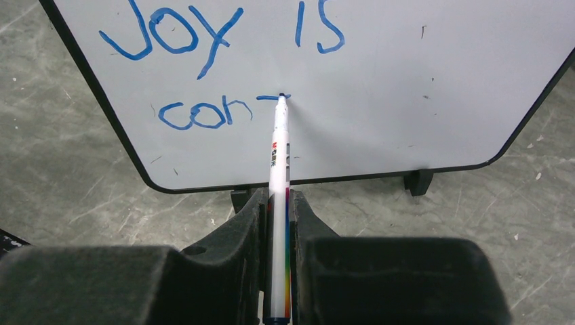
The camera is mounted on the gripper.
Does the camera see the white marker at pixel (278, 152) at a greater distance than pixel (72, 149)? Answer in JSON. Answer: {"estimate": false}
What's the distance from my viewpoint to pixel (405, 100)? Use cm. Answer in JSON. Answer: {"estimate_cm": 19.6}
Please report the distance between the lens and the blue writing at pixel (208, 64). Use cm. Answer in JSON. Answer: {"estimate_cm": 16.6}
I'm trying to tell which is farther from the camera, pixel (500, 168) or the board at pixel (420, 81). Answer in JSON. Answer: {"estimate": "pixel (500, 168)"}
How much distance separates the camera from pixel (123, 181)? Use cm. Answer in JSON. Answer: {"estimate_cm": 26.3}
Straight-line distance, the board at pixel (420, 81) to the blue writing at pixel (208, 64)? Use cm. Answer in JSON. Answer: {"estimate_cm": 13.1}
